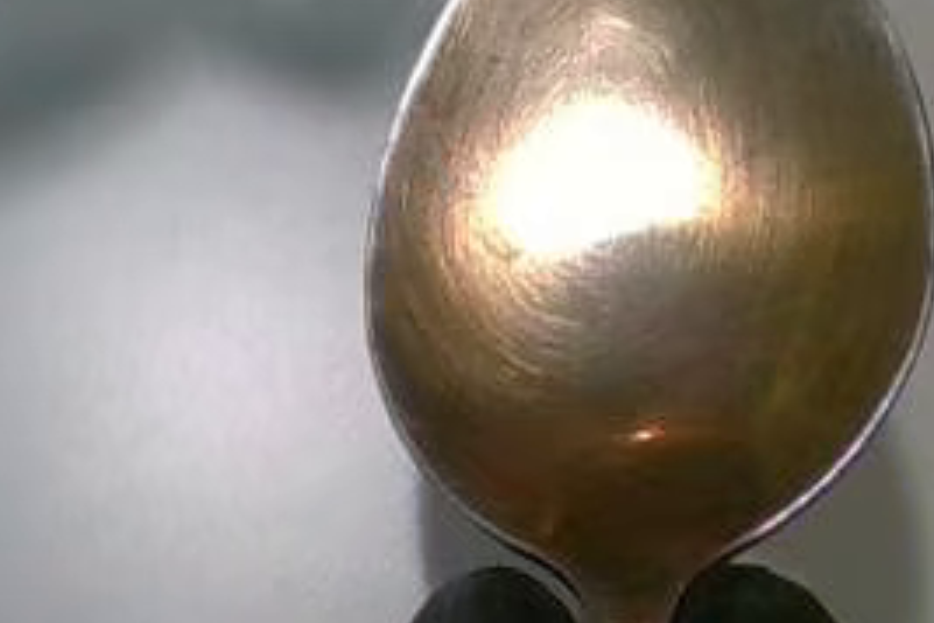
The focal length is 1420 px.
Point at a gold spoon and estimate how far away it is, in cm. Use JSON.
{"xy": [648, 278], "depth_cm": 10.8}
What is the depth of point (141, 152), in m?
0.14
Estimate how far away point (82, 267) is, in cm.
13.2
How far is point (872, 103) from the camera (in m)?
0.11
